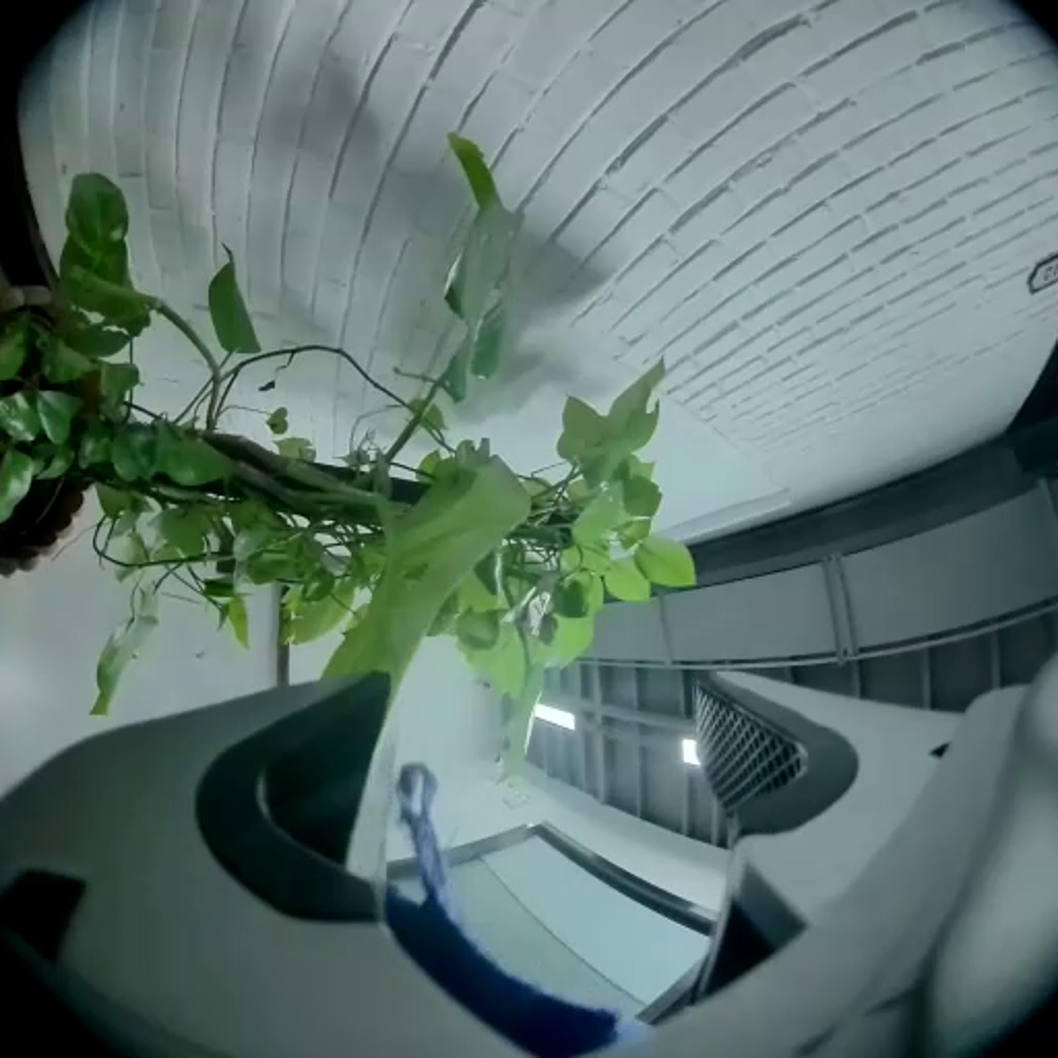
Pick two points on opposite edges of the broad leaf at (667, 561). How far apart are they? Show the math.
Real size: about 13.2 cm
Endpoints: (635, 561), (691, 561)
Size in pixels = 691 - 635 = 56 px
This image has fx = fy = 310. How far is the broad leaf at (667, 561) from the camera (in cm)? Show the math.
Distance = focal length * real size / size in pixels = 310 * 13.2 / 56 = 73.1 cm
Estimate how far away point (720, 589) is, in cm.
207.5
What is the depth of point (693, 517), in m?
1.79
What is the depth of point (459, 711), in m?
4.24
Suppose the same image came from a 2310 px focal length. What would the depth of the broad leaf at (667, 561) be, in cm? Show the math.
Distance = focal length * real size / size in pixels = 2310 * 13.2 / 56 = 544.5 cm
